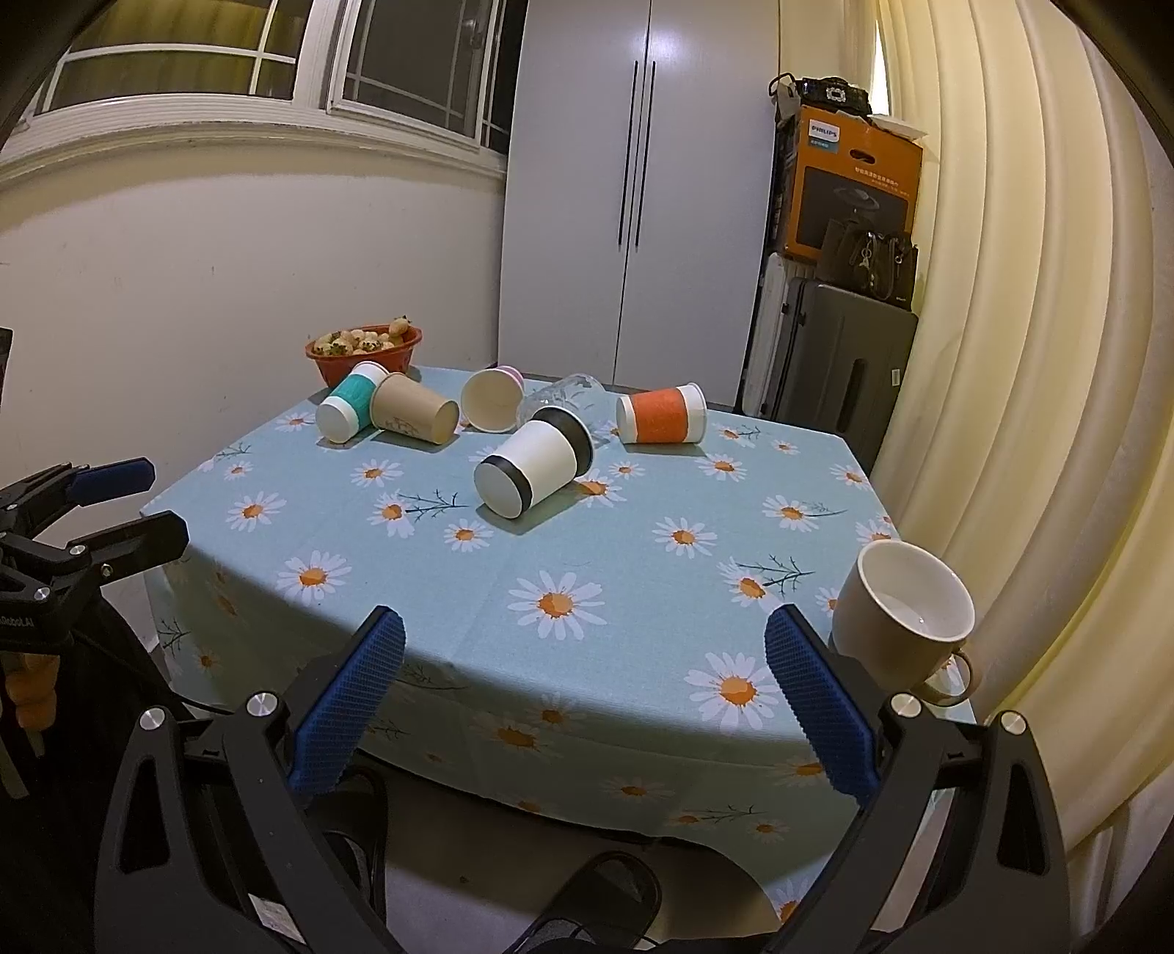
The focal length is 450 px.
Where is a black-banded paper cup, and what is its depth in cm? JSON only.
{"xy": [548, 452], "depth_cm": 37.2}
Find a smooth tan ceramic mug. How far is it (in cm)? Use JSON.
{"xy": [882, 627], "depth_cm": 21.1}
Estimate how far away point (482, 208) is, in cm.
141.8
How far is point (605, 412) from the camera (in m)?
0.551
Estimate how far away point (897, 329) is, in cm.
96.2
